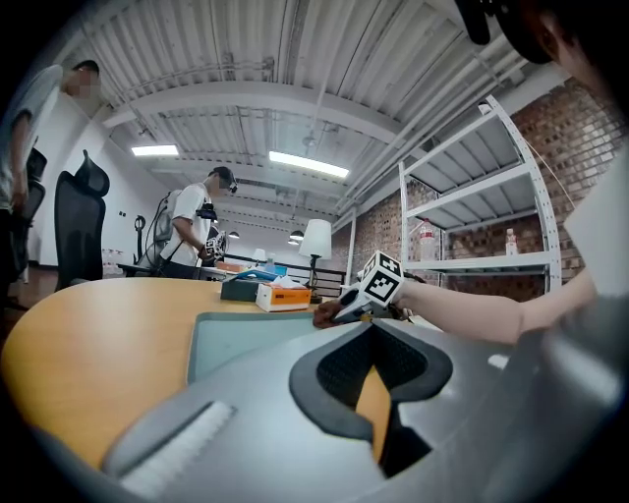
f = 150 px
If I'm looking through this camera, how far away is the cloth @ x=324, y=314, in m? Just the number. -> 0.341
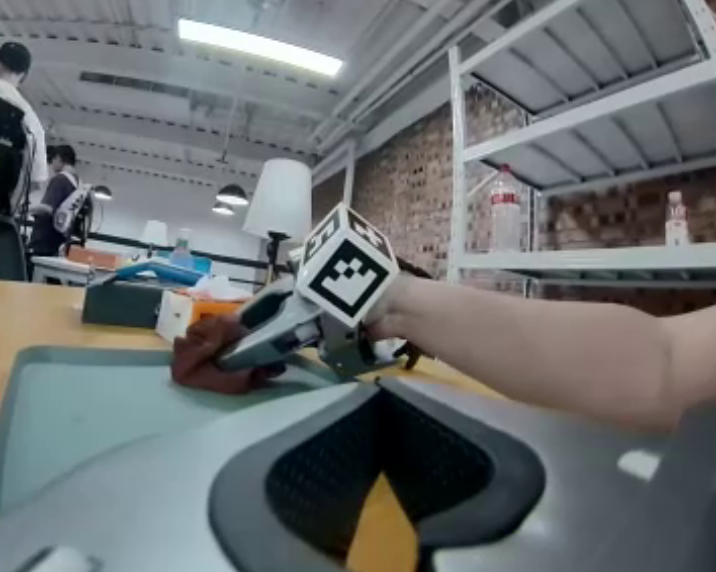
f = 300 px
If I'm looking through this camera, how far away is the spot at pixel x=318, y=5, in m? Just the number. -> 1.804
